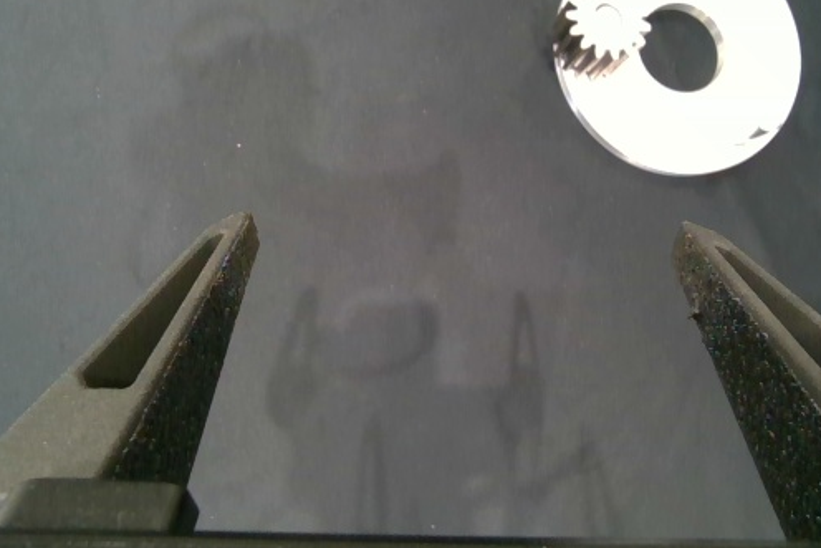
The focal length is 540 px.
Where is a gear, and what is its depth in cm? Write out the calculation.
Pixel: (598, 33)
Endpoints: (558, 13), (625, 59)
Span in the image = sqrt((625 - 558)**2 + (59 - 13)**2) = 81 px
Real span ~ 4.2 cm
Depth = focal length * real span / span in the image = 540 * 4.2 / 81 = 28.0 cm
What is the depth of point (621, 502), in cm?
26.7
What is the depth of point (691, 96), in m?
0.289
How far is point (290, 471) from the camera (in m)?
0.251
